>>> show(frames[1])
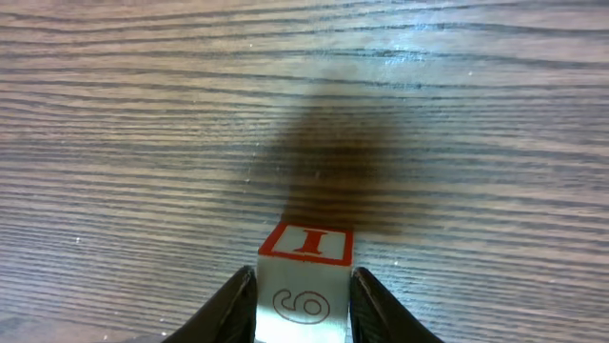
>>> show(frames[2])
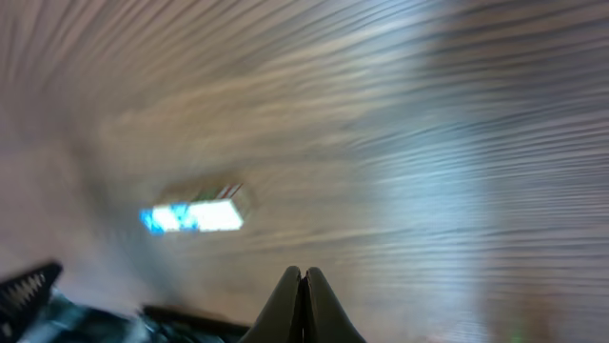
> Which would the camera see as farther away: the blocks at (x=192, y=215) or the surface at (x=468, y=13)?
The blocks at (x=192, y=215).
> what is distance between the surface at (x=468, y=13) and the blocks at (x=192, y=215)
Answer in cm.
29.3 cm.
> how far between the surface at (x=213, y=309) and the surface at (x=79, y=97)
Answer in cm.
37.8 cm.
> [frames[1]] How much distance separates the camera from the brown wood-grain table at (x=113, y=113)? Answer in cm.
12.9 cm.
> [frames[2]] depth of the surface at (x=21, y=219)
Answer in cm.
67.1 cm.
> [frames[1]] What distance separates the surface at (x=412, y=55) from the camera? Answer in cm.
10.5 cm.
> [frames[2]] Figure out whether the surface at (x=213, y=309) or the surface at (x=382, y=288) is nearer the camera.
The surface at (x=382, y=288).
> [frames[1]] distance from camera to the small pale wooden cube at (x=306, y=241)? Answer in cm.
10.5 cm.
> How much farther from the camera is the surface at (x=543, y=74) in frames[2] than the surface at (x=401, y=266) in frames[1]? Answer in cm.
4.8 cm.
